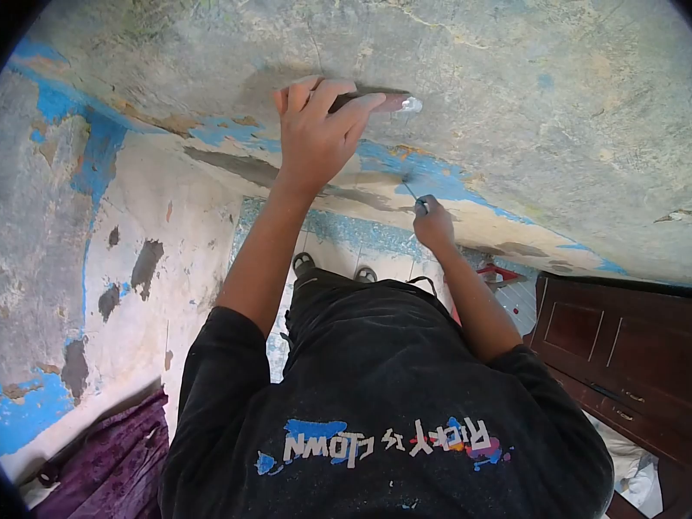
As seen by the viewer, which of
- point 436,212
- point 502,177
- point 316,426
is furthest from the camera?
point 436,212

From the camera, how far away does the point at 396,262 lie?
1461 millimetres

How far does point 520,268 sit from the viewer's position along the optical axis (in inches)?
58.79

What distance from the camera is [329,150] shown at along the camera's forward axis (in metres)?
0.26

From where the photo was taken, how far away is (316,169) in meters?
0.27

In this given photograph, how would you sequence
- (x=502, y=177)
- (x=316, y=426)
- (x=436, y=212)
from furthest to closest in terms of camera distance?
(x=436, y=212) → (x=502, y=177) → (x=316, y=426)

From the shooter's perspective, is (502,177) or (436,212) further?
(436,212)

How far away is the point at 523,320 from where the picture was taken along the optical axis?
39.97 inches

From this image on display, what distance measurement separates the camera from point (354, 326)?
33.2 cm

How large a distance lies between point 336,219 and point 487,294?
3.753ft

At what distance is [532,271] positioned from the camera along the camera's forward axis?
1.49 m

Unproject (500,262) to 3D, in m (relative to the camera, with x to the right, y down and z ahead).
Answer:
(0.968, 0.009, 1.475)

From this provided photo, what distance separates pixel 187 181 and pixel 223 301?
0.82 m

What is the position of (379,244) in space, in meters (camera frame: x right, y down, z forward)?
(0.185, -0.082, 1.474)

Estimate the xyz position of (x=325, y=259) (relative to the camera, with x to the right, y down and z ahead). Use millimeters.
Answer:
(-111, 0, 1466)

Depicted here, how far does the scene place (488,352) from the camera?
1.120ft

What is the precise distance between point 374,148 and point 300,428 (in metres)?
0.45

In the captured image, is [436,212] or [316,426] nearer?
[316,426]

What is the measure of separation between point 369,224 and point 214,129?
3.558ft

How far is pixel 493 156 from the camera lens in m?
0.35

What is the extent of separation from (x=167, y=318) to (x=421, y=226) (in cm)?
102.0

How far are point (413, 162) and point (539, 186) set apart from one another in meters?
0.24
